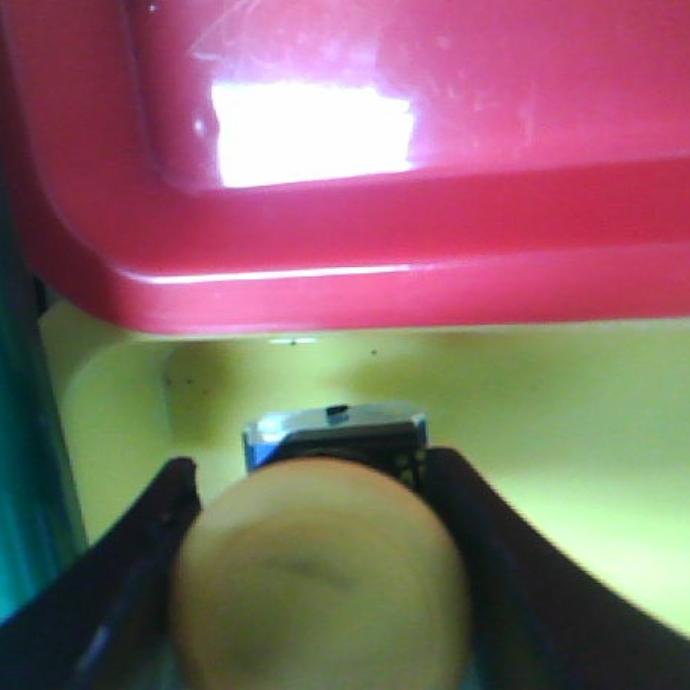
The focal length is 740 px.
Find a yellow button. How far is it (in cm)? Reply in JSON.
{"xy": [319, 571], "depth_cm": 8.4}
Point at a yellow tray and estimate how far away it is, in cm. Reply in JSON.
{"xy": [613, 465], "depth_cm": 17.4}
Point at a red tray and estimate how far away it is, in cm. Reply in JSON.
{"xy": [462, 147], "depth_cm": 15.8}
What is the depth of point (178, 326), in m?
0.15
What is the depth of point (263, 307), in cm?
14.6
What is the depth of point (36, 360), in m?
0.13
